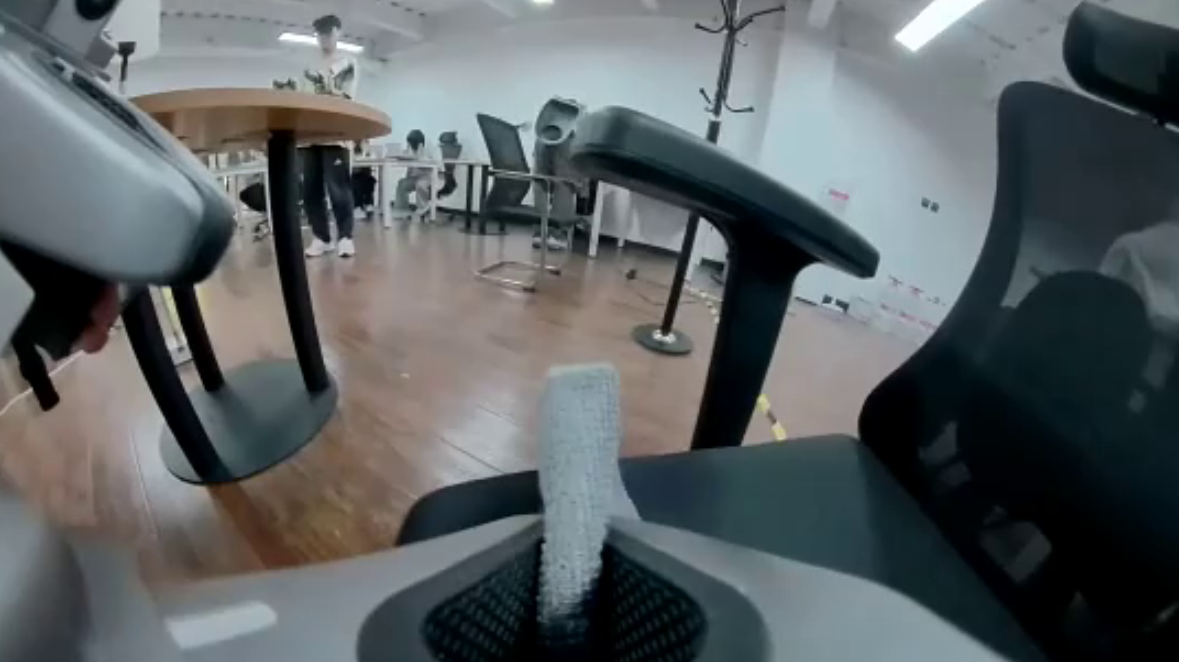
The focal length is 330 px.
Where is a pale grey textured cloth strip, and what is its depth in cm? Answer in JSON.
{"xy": [581, 489], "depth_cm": 6.9}
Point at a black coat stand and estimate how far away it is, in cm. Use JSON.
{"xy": [656, 337], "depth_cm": 152.4}
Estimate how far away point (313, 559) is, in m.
0.46
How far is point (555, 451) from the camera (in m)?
0.07
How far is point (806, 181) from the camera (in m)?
2.55
